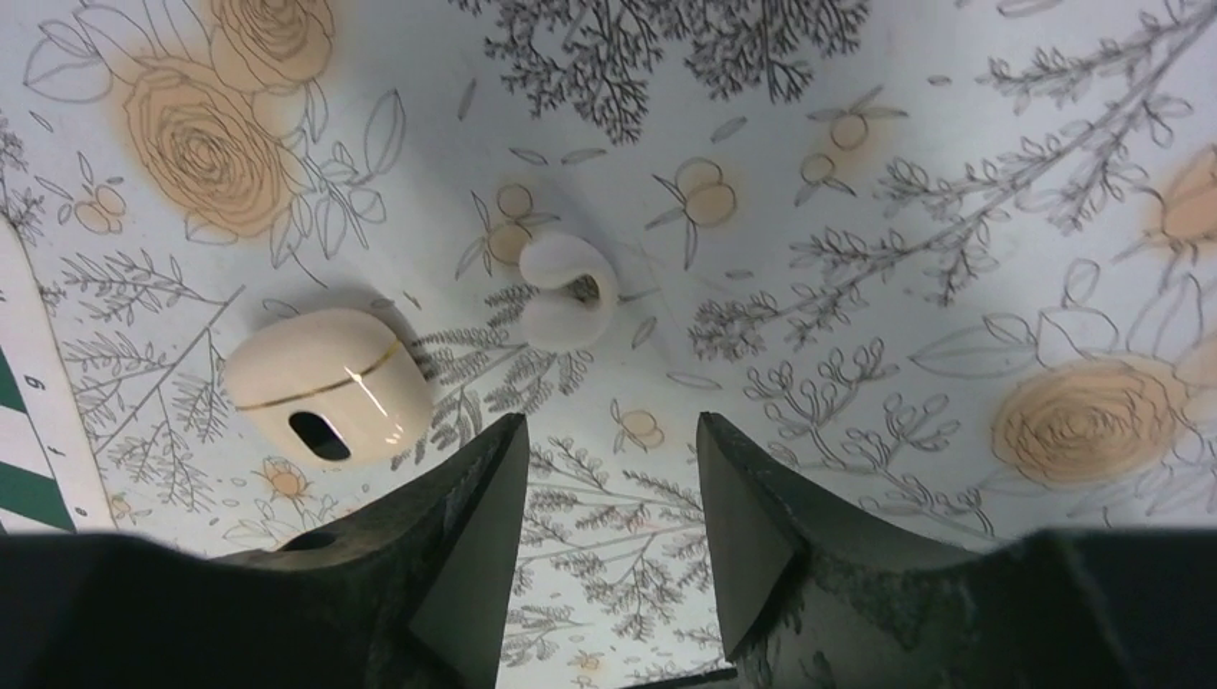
Let's figure out how wide the smooth white earbud near <564, 323> is.
(a) 30 mm (b) 66 mm (c) 44 mm (d) 20 mm
Answer:
d
Is the beige charging case near <323, 376> more than 20 mm wide, edge to edge?
(a) No (b) Yes
Answer:
b
